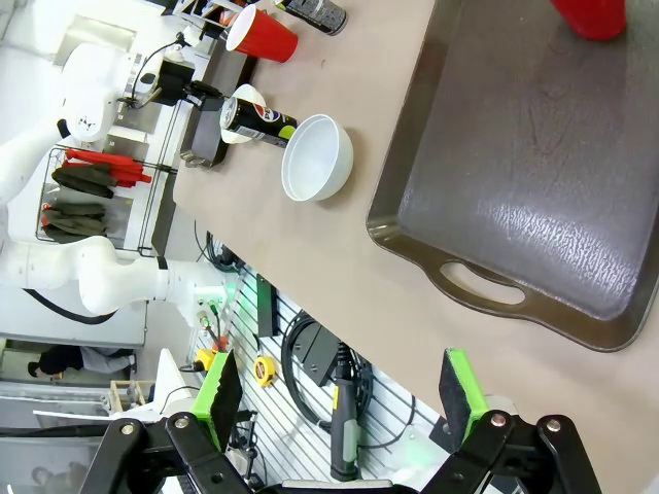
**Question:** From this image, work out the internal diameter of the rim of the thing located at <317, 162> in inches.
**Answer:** 4.2 inches

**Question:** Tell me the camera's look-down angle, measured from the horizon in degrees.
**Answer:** 41 degrees

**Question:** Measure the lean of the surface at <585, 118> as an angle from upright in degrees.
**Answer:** 90 degrees

